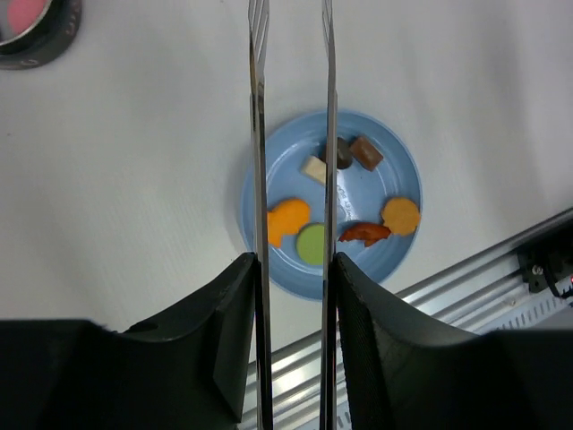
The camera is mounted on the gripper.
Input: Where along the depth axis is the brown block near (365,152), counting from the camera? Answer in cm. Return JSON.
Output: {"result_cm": 36.3}
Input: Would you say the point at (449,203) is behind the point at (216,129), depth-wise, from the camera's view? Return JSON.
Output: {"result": true}
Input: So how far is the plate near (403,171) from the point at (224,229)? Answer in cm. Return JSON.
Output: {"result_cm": 20.3}
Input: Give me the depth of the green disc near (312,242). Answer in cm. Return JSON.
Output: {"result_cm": 37.3}
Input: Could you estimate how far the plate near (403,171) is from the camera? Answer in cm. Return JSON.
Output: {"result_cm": 38.3}
